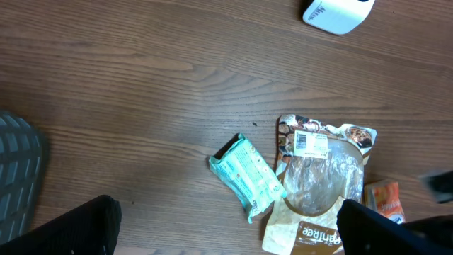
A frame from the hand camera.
The green packet: still ahead of the fingertips after they advance 10 cm in the direction they face? yes
Do we move right or left to line up with the green packet? right
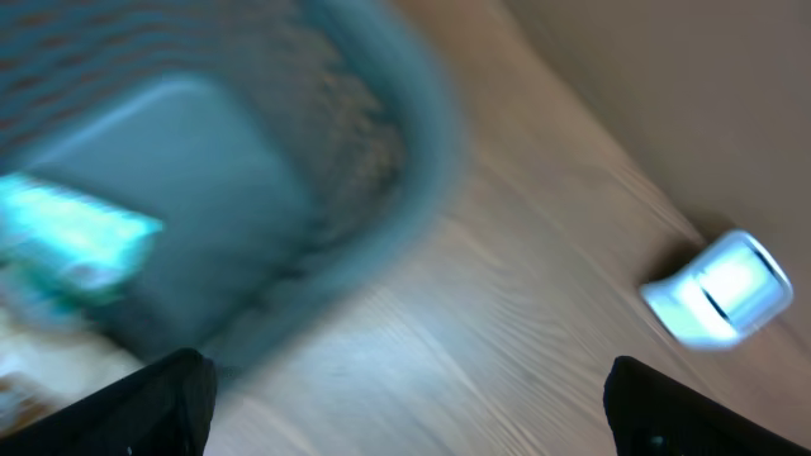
The green packet at (77, 240): still ahead of the fingertips after they advance 10 cm in the direction they face? yes
Do we move right or left to line up with the green packet at (77, 240)? left
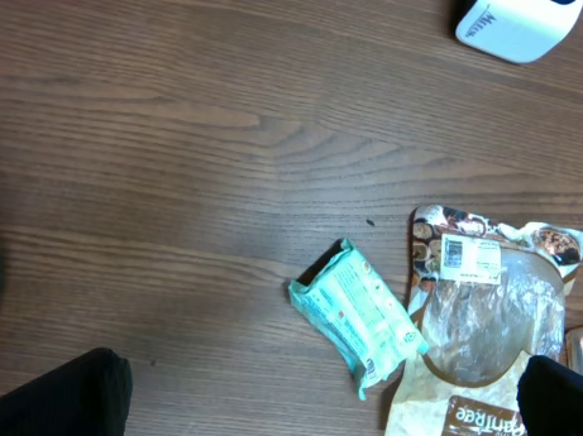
The green packet: still ahead of the fingertips after they advance 10 cm in the direction they face? yes
Do we move right or left to line up with the green packet? right
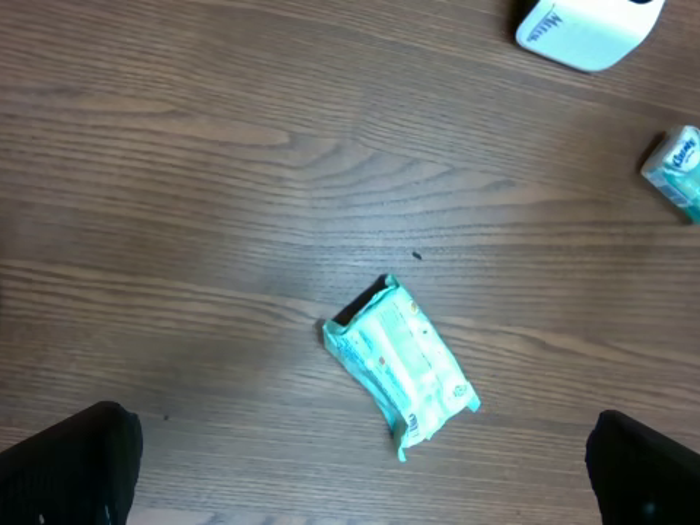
The teal pack at (390, 349): still ahead of the fingertips after they advance 50 cm in the direction they face? no
Do we move right or left to line up with the teal pack at (390, 349)? right
